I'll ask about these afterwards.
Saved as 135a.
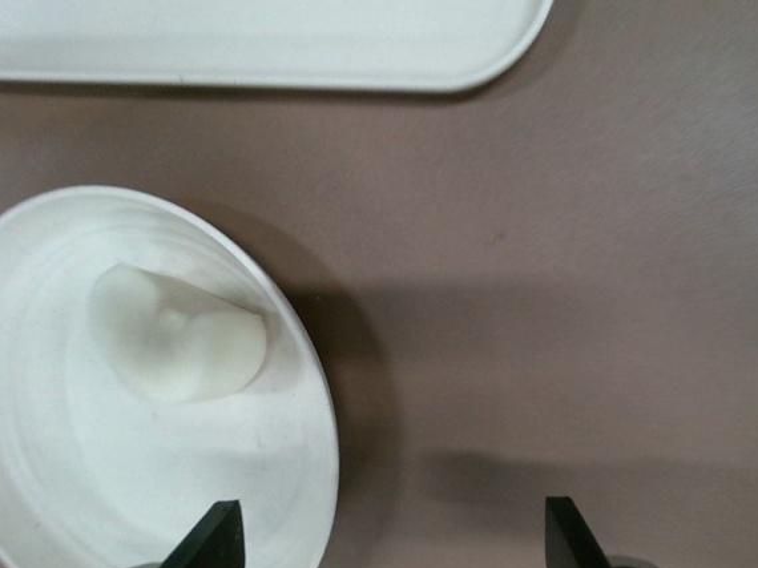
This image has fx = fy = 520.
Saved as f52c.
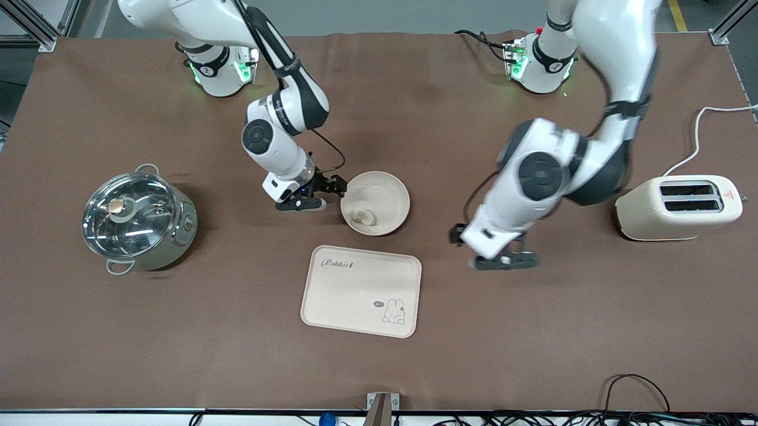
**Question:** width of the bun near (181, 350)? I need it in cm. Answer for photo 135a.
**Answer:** about 4.5 cm

